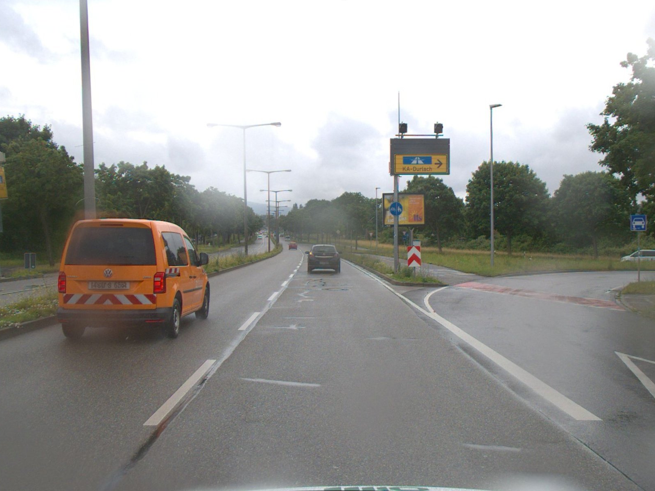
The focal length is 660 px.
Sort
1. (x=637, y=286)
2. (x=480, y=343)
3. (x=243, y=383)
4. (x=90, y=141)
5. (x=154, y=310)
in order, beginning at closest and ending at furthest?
(x=243, y=383)
(x=154, y=310)
(x=480, y=343)
(x=90, y=141)
(x=637, y=286)

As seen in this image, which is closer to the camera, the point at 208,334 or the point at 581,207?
the point at 208,334

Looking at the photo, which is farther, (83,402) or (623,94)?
(623,94)

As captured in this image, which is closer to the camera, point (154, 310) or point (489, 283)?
point (154, 310)

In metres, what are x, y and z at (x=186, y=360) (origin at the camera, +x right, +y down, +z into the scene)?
(-1.83, 1.42, 8.62)

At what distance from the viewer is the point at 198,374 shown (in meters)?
7.69

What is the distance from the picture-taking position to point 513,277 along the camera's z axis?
107 ft

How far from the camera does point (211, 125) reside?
50.8m

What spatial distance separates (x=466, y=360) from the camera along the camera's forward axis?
28.5ft

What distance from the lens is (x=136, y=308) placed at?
891cm

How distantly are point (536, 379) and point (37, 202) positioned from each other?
47.1m

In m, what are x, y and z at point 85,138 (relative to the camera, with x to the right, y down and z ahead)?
(-5.90, -2.48, 16.21)

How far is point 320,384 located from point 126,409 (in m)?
2.15

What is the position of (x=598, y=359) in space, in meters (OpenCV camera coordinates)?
(3.77, 1.51, 9.12)

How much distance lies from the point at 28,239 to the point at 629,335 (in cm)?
5335

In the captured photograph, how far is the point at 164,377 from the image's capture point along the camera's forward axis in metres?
7.44

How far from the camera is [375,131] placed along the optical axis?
28431mm

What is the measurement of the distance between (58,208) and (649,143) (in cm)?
4045

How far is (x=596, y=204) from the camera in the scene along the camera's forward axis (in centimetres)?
7557

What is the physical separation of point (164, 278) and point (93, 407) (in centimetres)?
377

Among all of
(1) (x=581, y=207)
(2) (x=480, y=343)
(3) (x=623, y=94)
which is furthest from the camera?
(1) (x=581, y=207)

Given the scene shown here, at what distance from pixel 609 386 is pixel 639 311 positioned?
37.1 ft

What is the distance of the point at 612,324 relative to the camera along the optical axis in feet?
44.0
